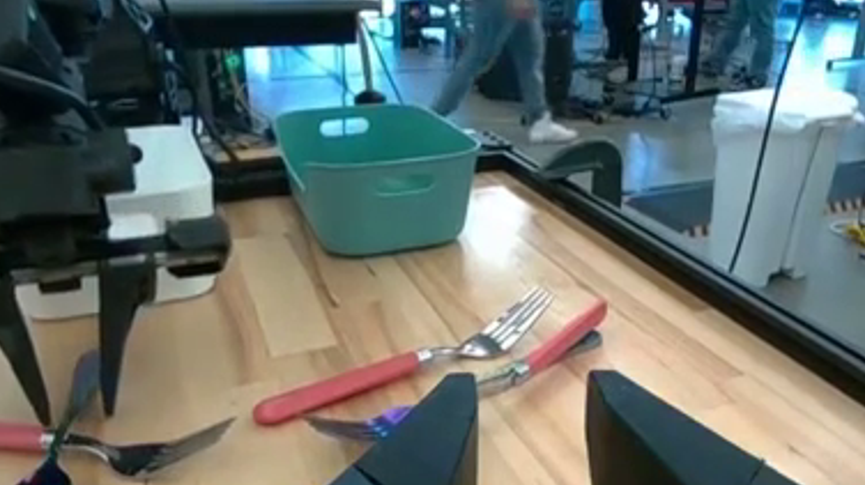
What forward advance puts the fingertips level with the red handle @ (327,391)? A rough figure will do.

26 cm.

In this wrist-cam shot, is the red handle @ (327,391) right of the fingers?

Nope.

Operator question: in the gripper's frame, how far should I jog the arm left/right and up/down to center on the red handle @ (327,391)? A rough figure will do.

9 cm left, then 15 cm down.

